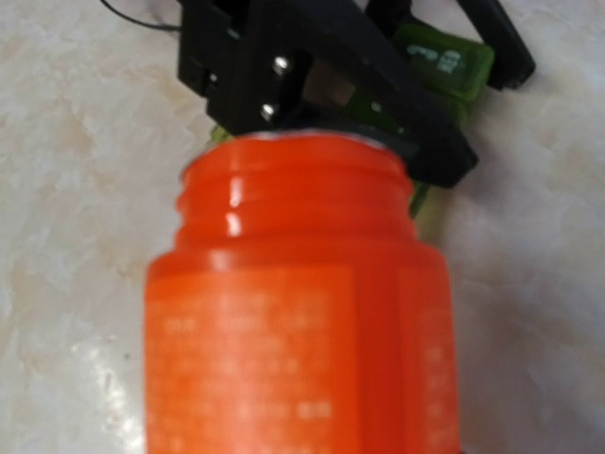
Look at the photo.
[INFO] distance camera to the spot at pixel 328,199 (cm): 6.7
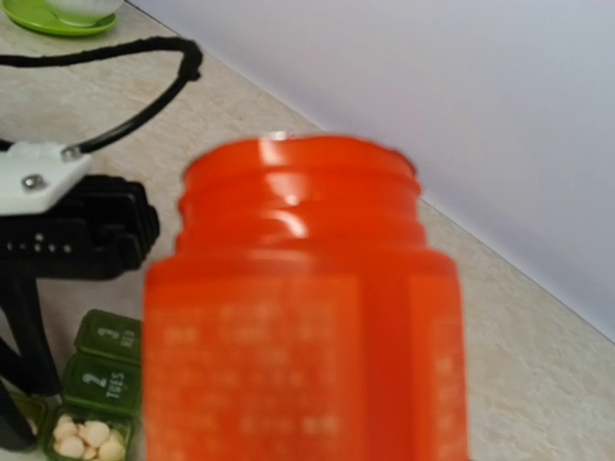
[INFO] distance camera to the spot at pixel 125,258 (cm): 14.2
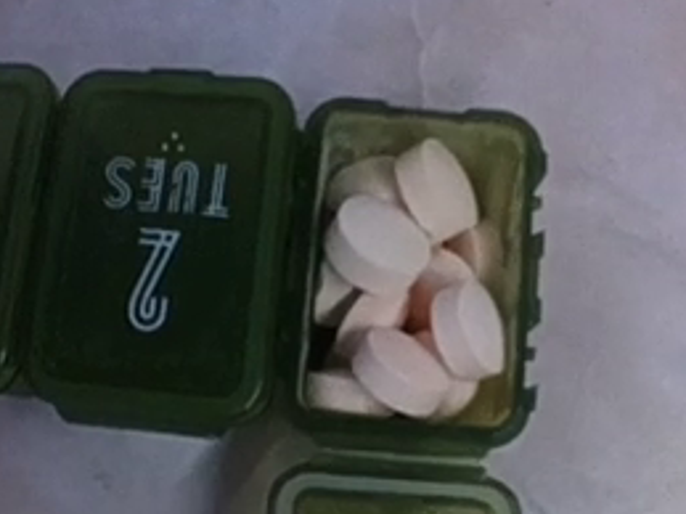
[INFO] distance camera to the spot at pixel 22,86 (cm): 10.8
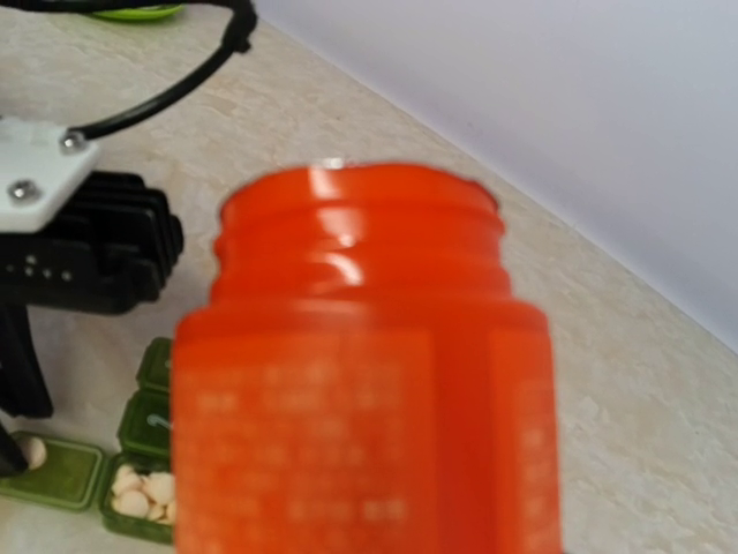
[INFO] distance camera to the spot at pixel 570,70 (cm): 51.9
